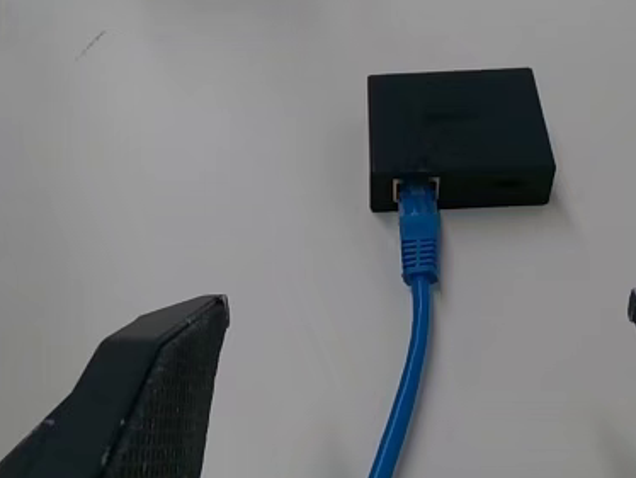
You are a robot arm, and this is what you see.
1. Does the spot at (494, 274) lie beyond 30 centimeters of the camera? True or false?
False.
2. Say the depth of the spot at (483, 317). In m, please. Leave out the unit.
0.18
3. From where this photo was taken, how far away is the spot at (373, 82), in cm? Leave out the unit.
21
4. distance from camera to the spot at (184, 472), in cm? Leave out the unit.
8
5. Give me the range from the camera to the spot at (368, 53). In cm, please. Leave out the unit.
25
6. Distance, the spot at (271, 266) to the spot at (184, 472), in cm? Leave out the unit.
12
